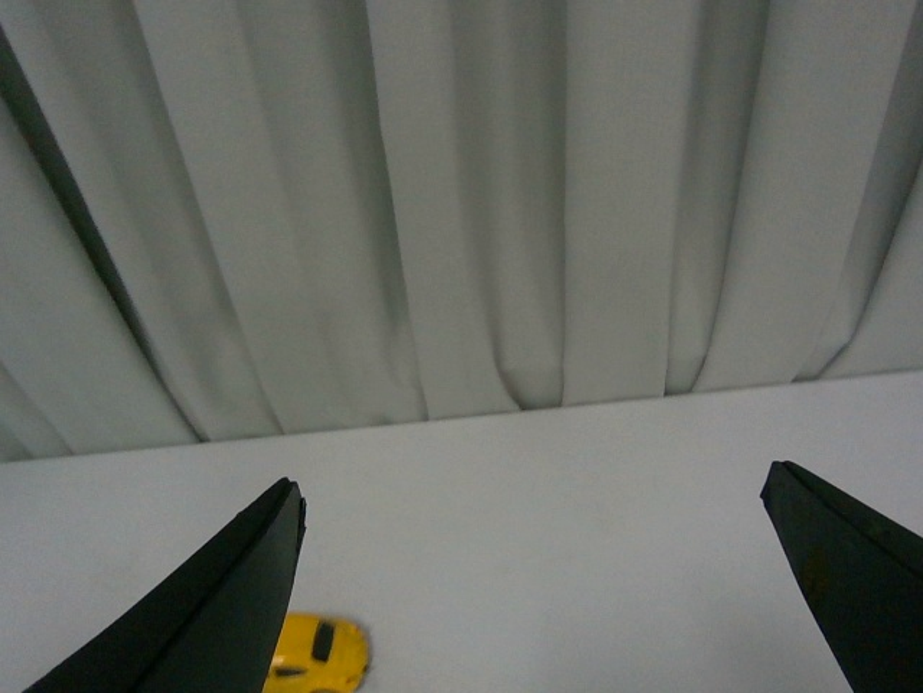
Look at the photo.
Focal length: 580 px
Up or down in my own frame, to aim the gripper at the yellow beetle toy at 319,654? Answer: You'd move down.
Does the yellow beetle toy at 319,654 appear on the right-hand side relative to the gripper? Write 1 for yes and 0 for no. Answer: 0
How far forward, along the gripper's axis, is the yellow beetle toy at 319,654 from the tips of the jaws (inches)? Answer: Around 5.0 in forward.
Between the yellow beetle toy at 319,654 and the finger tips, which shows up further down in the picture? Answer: The yellow beetle toy at 319,654 is further down in the picture.
